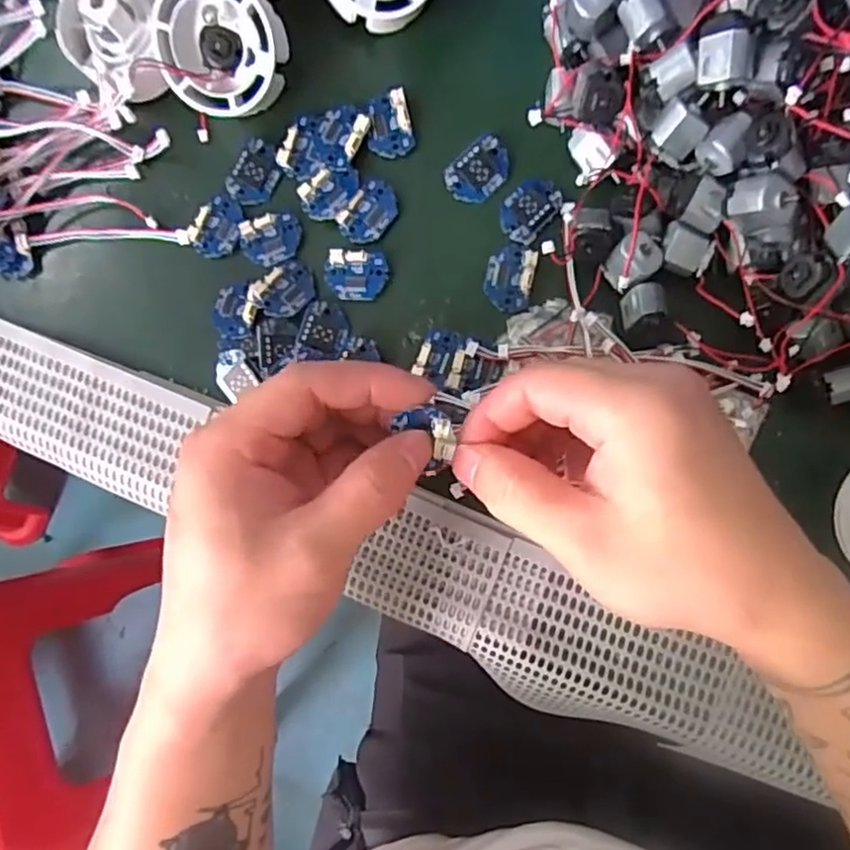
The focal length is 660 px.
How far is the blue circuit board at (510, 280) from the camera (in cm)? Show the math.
Edges: (516, 244), (502, 313)
Physical size ≈ 3.3 cm
Size in pixels = √((516 − 502)² + (313 − 244)²) = 70 px
Depth = focal length × physical size / size in pixels = 660 × 3.3 / 70 = 31.1 cm
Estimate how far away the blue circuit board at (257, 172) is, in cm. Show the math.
Edges: (272, 145), (239, 204)
Physical size ≈ 3.3 cm
Size in pixels = √((272 − 239)² + (204 − 145)²) = 68 px
Depth = focal length × physical size / size in pixels = 660 × 3.3 / 68 = 32.0 cm
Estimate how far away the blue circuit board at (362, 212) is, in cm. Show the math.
Edges: (390, 186), (345, 238)
Physical size ≈ 3.3 cm
Size in pixels = √((390 − 345)² + (238 − 186)²) = 69 px
Depth = focal length × physical size / size in pixels = 660 × 3.3 / 69 = 31.6 cm
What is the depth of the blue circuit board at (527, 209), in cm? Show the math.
Edges: (553, 183), (505, 236)
Physical size ≈ 3.3 cm
Size in pixels = √((553 − 505)² + (236 − 183)²) = 72 px
Depth = focal length × physical size / size in pixels = 660 × 3.3 / 72 = 30.2 cm
